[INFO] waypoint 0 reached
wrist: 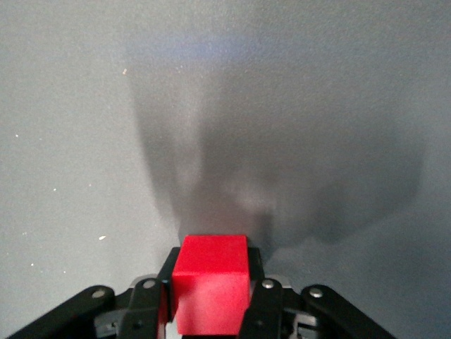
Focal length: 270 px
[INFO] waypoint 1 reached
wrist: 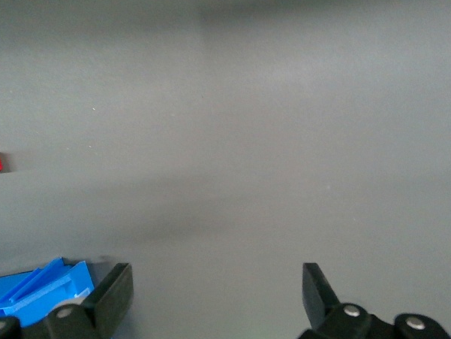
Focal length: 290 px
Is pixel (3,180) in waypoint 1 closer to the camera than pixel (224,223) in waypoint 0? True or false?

False

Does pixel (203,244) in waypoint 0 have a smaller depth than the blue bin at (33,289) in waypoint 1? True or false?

True

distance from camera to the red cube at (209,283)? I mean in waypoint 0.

About 11.7 centimeters

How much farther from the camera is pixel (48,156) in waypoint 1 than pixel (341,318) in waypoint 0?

45.2 centimeters

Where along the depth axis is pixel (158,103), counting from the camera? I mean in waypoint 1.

About 51.1 centimeters

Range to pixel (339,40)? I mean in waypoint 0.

About 11.0 centimeters

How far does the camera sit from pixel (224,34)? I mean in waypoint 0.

About 11.4 centimeters

